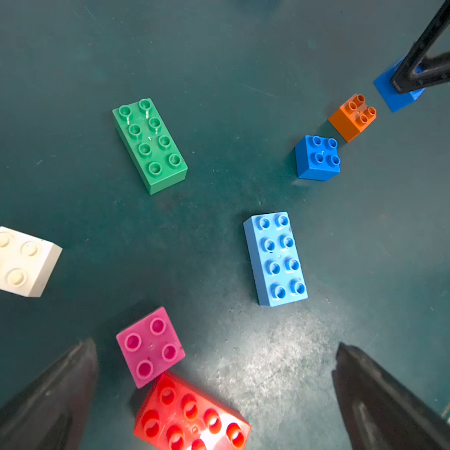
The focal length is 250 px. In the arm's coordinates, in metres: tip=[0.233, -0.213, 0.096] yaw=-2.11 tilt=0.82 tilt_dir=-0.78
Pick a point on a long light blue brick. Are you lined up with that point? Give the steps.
Long light blue brick: at (276, 258)
Spot straight below the gripper: (187, 338)
Gap right in the image ≈ 0.062 m
Gap up in the image ≈ 0.050 m
Image right, in the arm's axes = (cos(yaw), sin(yaw)) = (cos(-2.11), sin(-2.11)) = (-0.513, -0.858)
Image up, in the arm's axes = (-sin(yaw), cos(yaw)) = (0.858, -0.513)
Move = gap right × image right + gap up × image up = 0.062 × (-0.513, -0.858) + 0.050 × (0.858, -0.513) = (0.011, -0.079) m
Target = tip + move = (0.233, -0.213) + (0.011, -0.079) = (0.244, -0.292) m
Length of the move = √(0.011² + (-0.079)²) = 0.080 m
Lined up (within 0.02 m)? 0.080 ≥ 0.02, so no
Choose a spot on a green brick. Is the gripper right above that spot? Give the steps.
Green brick: at (149, 144)
Spot straight below the gripper: (187, 338)
Gap right in the image ≈ -0.034 m
Gap up in the image ≈ 0.123 m
Image right, in the arm's axes = (cos(yaw), sin(yaw)) = (cos(-2.11), sin(-2.11)) = (-0.513, -0.858)
Image up, in the arm's axes = (-sin(yaw), cos(yaw)) = (0.858, -0.513)
Move = gap right × image right + gap up × image up = -0.034 × (-0.513, -0.858) + 0.123 × (0.858, -0.513) = (0.123, -0.034) m
Target = tip + move = (0.233, -0.213) + (0.123, -0.034) = (0.356, -0.247) m
Length of the move = √(0.123² + (-0.034)²) = 0.128 m
Lined up (within 0.02 m)? 0.128 ≥ 0.02, so no
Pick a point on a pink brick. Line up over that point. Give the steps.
Pink brick: at (149, 347)
Spot straight below the gripper: (187, 338)
Gap right in the image ≈ -0.024 m
Gap up in the image ≈ -0.003 m
Image right, in the arm's axes = (cos(yaw), sin(yaw)) = (cos(-2.11), sin(-2.11)) = (-0.513, -0.858)
Image up, in the arm's axes = (-sin(yaw), cos(yaw)) = (0.858, -0.513)
Move = gap right × image right + gap up × image up = -0.024 × (-0.513, -0.858) + (-0.003) × (0.858, -0.513) = (0.010, 0.022) m
Target = tip + move = (0.233, -0.213) + (0.010, 0.022) = (0.243, -0.191) m
Length of the move = √(0.010² + 0.022²) = 0.024 m
Lined up before moving (within 0.02 m)? 0.024 ≥ 0.02, so no
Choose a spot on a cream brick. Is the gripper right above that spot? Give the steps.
Cream brick: at (16, 261)
Spot straight below the gripper: (187, 338)
Gap right in the image ≈ -0.103 m
Gap up in the image ≈ 0.042 m
Image right, in the arm's axes = (cos(yaw), sin(yaw)) = (cos(-2.11), sin(-2.11)) = (-0.513, -0.858)
Image up, in the arm's axes = (-sin(yaw), cos(yaw)) = (0.858, -0.513)
Move = gap right × image right + gap up × image up = -0.103 × (-0.513, -0.858) + 0.042 × (0.858, -0.513) = (0.089, 0.067) m
Target = tip + move = (0.233, -0.213) + (0.089, 0.067) = (0.322, -0.146) m
Length of the move = √(0.089² + 0.067²) = 0.111 m
Lined up (within 0.02 m)? 0.111 ≥ 0.02, so no
